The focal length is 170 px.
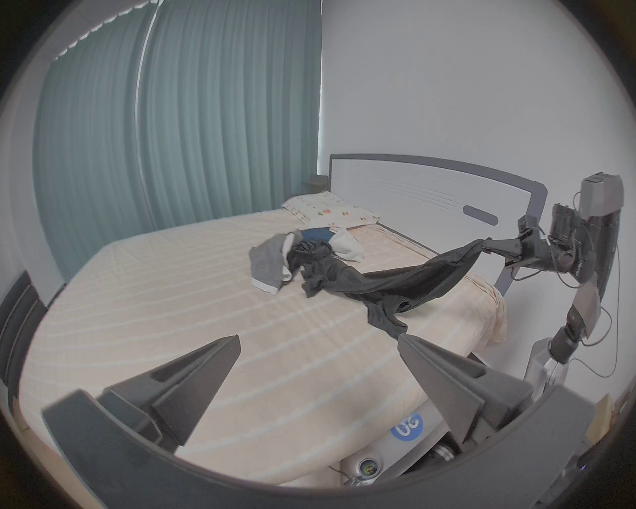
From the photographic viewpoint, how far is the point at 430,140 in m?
0.62

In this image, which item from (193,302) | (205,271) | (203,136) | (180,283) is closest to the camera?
(193,302)

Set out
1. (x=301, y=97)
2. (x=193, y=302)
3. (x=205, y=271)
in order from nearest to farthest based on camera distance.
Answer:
(x=193, y=302), (x=205, y=271), (x=301, y=97)

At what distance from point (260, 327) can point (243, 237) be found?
24.24 inches

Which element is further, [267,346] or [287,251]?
[287,251]

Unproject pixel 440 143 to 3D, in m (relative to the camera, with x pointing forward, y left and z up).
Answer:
(0.587, -0.552, 0.498)

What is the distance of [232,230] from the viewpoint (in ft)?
3.31

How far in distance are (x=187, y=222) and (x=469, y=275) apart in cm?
210.2

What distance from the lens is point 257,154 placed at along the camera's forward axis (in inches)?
55.98

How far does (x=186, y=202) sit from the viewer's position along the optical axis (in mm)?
1317

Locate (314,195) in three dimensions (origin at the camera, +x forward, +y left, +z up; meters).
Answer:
(1.424, 0.024, 0.501)

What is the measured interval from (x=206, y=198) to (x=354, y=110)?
1.46m

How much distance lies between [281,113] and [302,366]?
1.88 metres

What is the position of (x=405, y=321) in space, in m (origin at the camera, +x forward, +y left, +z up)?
(0.436, -0.249, -0.190)

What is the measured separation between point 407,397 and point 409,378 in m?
0.04

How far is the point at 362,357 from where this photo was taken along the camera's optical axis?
0.35 metres

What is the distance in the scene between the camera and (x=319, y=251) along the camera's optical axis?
675 mm

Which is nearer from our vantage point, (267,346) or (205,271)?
(267,346)

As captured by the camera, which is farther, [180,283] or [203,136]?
[203,136]

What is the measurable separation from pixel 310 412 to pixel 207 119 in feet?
6.23

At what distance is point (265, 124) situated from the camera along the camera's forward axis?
130.7 cm

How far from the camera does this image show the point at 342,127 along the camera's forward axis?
3.906 ft

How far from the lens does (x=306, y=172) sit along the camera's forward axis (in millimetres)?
1750
